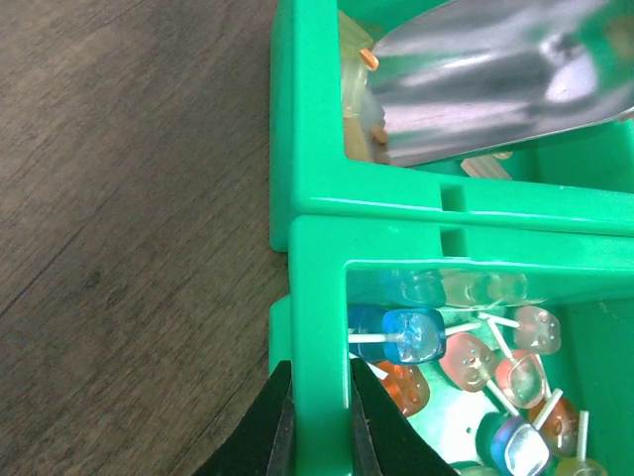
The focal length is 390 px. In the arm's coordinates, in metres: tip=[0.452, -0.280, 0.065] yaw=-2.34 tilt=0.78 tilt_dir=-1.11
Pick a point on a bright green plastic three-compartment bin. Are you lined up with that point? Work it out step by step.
Bright green plastic three-compartment bin: pixel (573, 178)
Spot straight below the gripper: (280, 374)
Gap right in the picture ~ 0.132 m
Gap up in the picture ~ 0.085 m
Picture right, in the arm's axes = (cos(yaw), sin(yaw)) = (cos(-2.34), sin(-2.34)) = (-0.696, -0.718)
Picture up, in the arm's axes = (-sin(yaw), cos(yaw)) = (0.718, -0.696)
Move = gap right * picture right + gap up * picture up = 0.132 * (-0.696, -0.718) + 0.085 * (0.718, -0.696) = (-0.031, -0.154) m
Goal = tip + move = (0.452, -0.280) + (-0.031, -0.154) = (0.421, -0.434) m
Distance to move = sqrt((-0.031)**2 + (-0.154)**2) = 0.157 m
Lined up (within 0.02 m)? 0.157 >= 0.02, so no
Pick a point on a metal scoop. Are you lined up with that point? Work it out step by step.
Metal scoop: pixel (476, 74)
Spot straight below the gripper: (280, 374)
Gap right in the picture ~ 0.064 m
Gap up in the picture ~ 0.108 m
Picture right, in the arm's axes = (cos(yaw), sin(yaw)) = (cos(-2.34), sin(-2.34)) = (-0.696, -0.718)
Picture up, in the arm's axes = (-sin(yaw), cos(yaw)) = (0.718, -0.696)
Move = gap right * picture right + gap up * picture up = 0.064 * (-0.696, -0.718) + 0.108 * (0.718, -0.696) = (0.033, -0.121) m
Goal = tip + move = (0.452, -0.280) + (0.033, -0.121) = (0.485, -0.401) m
Distance to move = sqrt(0.033**2 + (-0.121)**2) = 0.125 m
Lined up (within 0.02 m)? 0.125 >= 0.02, so no
